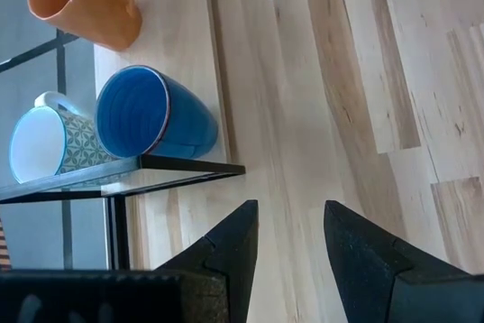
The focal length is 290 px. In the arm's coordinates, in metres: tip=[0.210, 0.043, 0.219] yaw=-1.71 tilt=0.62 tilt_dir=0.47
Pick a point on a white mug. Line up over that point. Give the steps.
White mug: pixel (50, 143)
Going straight down, the gripper lands at: (359, 209)
Error right in the picture ≈ -0.274 m
Error up in the picture ≈ 0.065 m
Picture right, in the arm's axes = (cos(yaw), sin(yaw)) = (cos(-1.71), sin(-1.71)) = (-0.139, -0.990)
Picture up, in the arm's axes = (-sin(yaw), cos(yaw)) = (0.990, -0.139)
Move = error right · picture right + error up · picture up = -0.274 · (-0.139, -0.990) + 0.065 · (0.990, -0.139) = (0.102, 0.262) m
New position = tip + move = (0.210, 0.043) + (0.102, 0.262) = (0.312, 0.305) m
Distance to move = √(0.102² + 0.262²) = 0.281 m
Lined up to begin with (within 0.02 m)? 0.281 ≥ 0.02, so no
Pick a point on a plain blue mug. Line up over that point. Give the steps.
Plain blue mug: pixel (152, 114)
Going straight down, the gripper lands at: (359, 209)
Error right in the picture ≈ -0.197 m
Error up in the picture ≈ 0.101 m
Picture right, in the arm's axes = (cos(yaw), sin(yaw)) = (cos(-1.71), sin(-1.71)) = (-0.139, -0.990)
Picture up, in the arm's axes = (-sin(yaw), cos(yaw)) = (0.990, -0.139)
Move = error right · picture right + error up · picture up = -0.197 · (-0.139, -0.990) + 0.101 · (0.990, -0.139) = (0.127, 0.181) m
New position = tip + move = (0.210, 0.043) + (0.127, 0.181) = (0.337, 0.224) m
Distance to move = √(0.127² + 0.181²) = 0.221 m
Lined up to begin with (within 0.02 m)? 0.221 ≥ 0.02, so no
